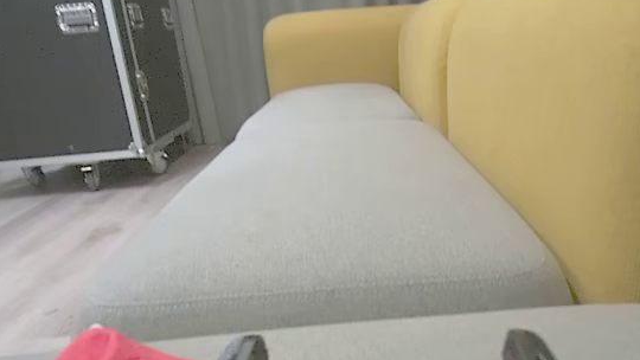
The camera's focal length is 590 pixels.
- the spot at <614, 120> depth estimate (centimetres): 57.8
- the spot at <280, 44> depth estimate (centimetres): 281.3
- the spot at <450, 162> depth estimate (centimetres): 103.9
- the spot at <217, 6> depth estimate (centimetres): 359.6
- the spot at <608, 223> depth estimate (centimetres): 58.9
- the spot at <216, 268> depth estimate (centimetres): 65.8
